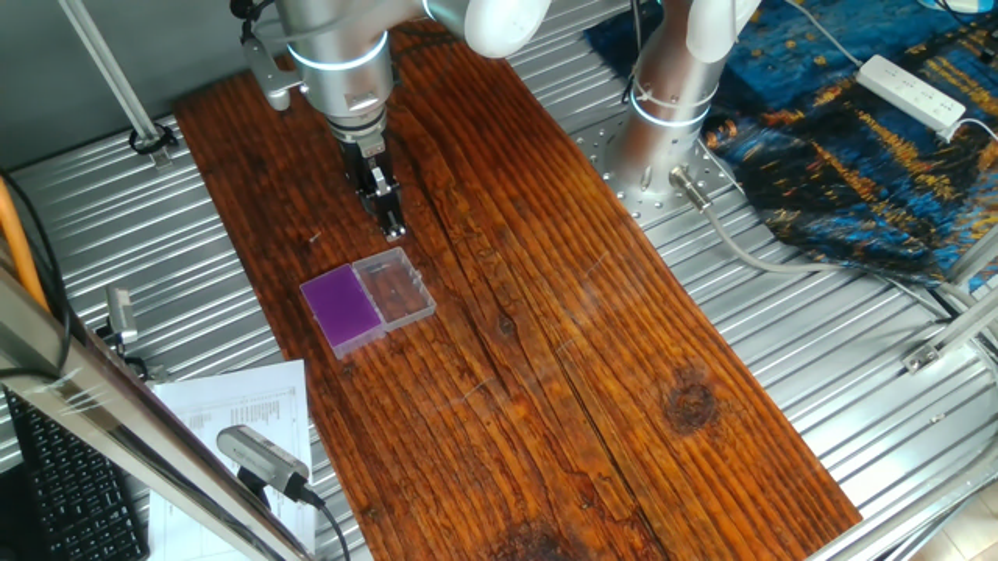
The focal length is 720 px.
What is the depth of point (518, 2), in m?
0.641
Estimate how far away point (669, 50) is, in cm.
99.9
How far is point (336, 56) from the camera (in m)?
0.692
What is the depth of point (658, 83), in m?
1.049
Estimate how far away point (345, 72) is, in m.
0.714
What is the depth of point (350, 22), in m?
0.665
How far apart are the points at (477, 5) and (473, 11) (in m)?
0.007
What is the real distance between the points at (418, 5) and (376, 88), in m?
0.104
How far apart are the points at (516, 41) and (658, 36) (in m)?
0.406
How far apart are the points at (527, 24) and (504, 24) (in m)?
0.034
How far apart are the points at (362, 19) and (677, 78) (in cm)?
52.3
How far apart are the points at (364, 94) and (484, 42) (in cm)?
15.6
